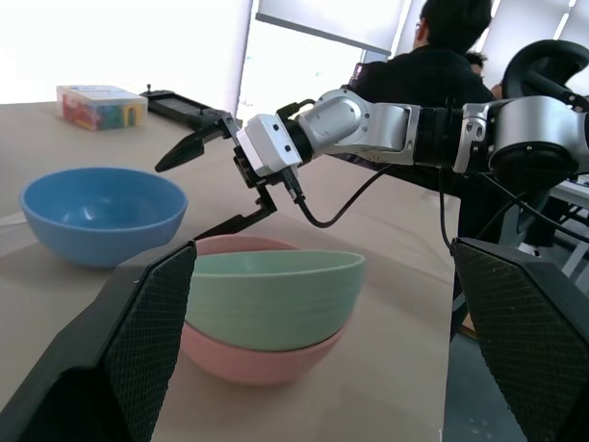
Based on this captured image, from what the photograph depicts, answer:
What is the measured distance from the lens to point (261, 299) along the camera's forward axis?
0.631 feet

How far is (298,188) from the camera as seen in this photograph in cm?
35.1

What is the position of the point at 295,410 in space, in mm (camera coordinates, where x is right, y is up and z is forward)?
(1, -120, 238)

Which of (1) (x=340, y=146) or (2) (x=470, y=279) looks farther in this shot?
(1) (x=340, y=146)

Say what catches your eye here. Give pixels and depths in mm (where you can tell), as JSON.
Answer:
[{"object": "pink bowl", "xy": [254, 360], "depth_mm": 207}, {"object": "seated person", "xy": [437, 53]}]

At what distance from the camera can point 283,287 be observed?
0.19 m

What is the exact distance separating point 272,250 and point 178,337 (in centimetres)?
22.2

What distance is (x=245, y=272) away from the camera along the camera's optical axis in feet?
0.96

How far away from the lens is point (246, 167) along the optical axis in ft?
1.16

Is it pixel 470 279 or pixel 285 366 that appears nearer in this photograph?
pixel 470 279

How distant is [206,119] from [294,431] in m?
0.66

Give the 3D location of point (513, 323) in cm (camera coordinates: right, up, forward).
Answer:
(4.3, -2.0, 7.4)

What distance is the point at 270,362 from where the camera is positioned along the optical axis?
0.21 meters

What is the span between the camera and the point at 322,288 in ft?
0.66

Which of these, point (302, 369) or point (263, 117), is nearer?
point (302, 369)

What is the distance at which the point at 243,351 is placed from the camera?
0.20 m

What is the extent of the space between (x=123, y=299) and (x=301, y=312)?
0.14m

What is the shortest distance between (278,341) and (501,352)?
140mm
